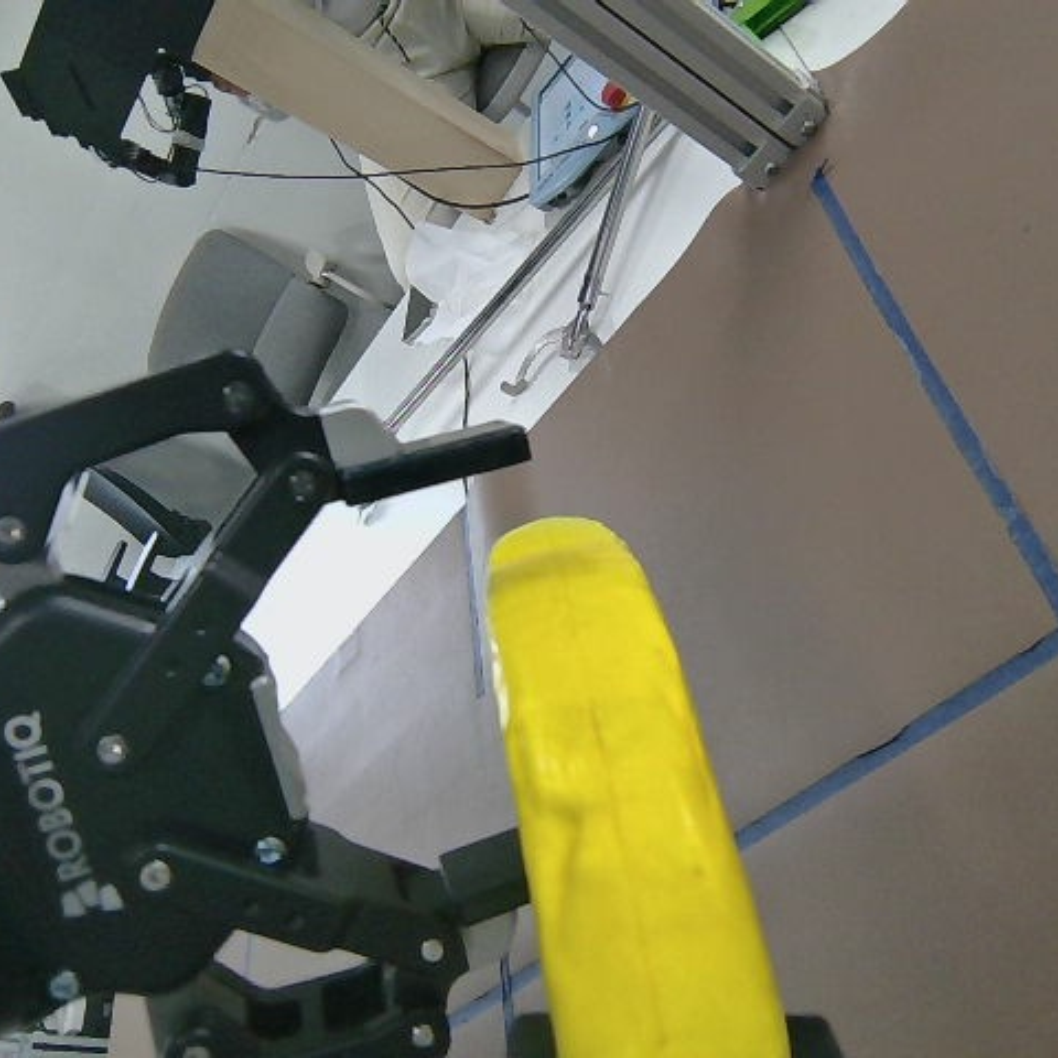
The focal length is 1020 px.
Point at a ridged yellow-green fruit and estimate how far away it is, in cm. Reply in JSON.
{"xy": [655, 964], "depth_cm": 11.8}
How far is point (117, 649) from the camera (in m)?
0.199
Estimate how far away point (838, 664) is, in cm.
48.2
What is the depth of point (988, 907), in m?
0.384
